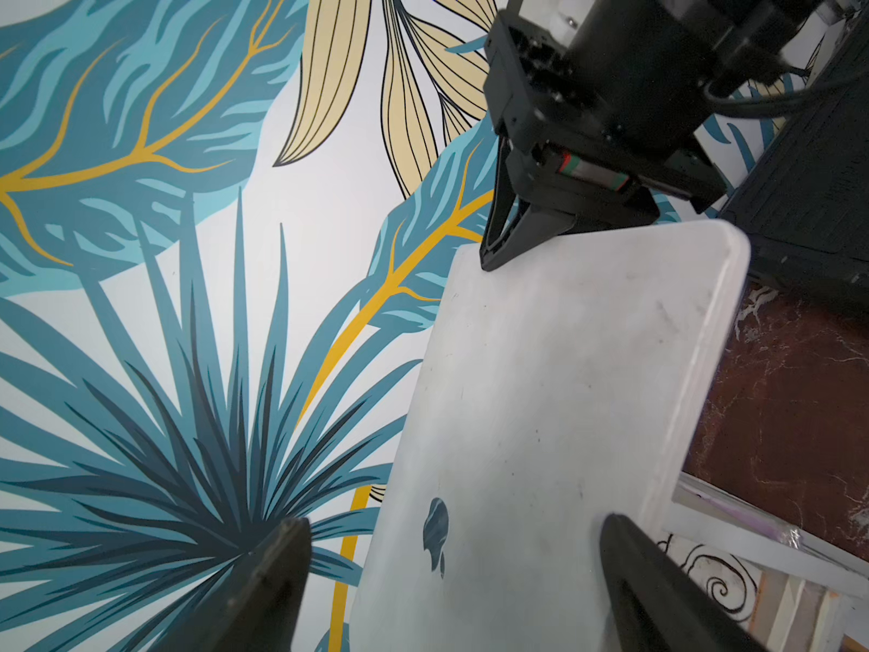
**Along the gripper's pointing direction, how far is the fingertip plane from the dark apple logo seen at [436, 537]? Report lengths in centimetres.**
It's 6.1 centimetres.

